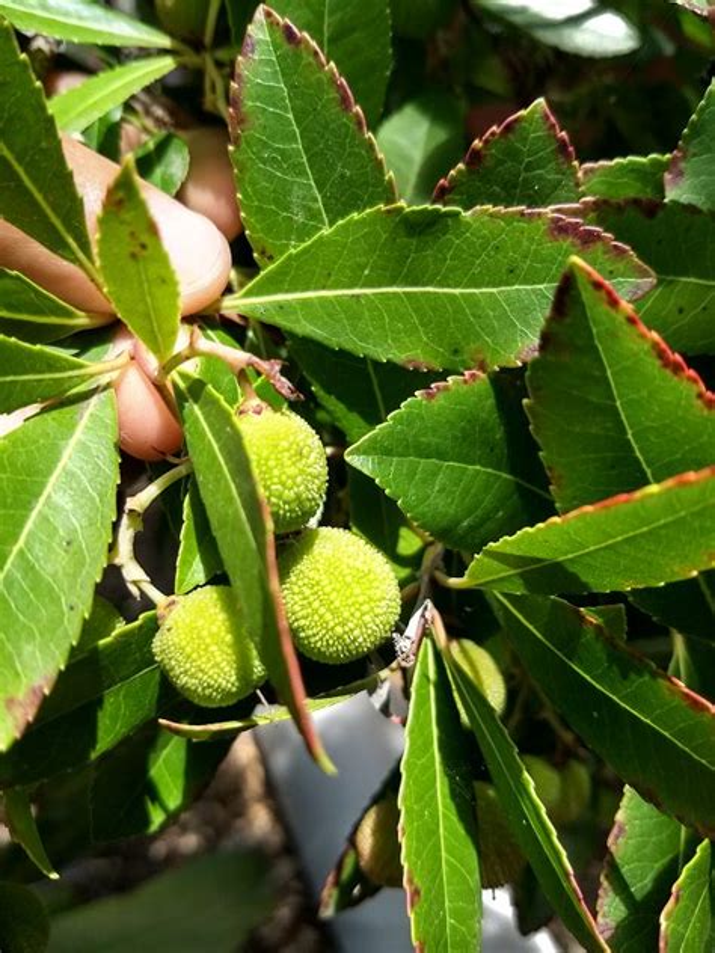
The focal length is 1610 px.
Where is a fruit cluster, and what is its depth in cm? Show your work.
Position in the image: (308, 569)
Endpoints: (227, 704), (323, 448)
Size in pixels = √((323 − 227)² + (704 − 448)²) = 273 px
Physical size ≈ 3.4 cm
Distance = focal length × physical size ÷ size in pixels = 1610 × 3.4 ÷ 273 = 20.1 cm
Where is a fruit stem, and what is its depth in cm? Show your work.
Position in the image: (136, 527)
Endpoints: (131, 594), (184, 460)
Size in pixels = √((184 − 131)² + (594 − 460)²) = 144 px
Physical size ≈ 1.9 cm
Distance = focal length × physical size ÷ size in pixels = 1610 × 1.9 ÷ 144 = 21.2 cm
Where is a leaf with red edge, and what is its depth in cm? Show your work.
Position in the image: (245, 539)
Endpoints: (190, 376), (323, 768)
Size in pixels = √((323 − 190)² + (768 − 376)²) = 414 px
Physical size ≈ 4.5 cm
Distance = focal length × physical size ÷ size in pixels = 1610 × 4.5 ÷ 414 = 17.5 cm
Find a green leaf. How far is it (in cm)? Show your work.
Position in the image: (427, 281)
Endpoints: (222, 305), (641, 266)
Size in pixels = √((641 − 222)² + (305 − 266)²) = 421 px
Physical size ≈ 5.4 cm
Distance = focal length × physical size ÷ size in pixels = 1610 × 5.4 ÷ 421 = 20.7 cm
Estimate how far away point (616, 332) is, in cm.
18.7
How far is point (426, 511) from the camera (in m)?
0.208
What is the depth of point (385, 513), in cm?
23.2
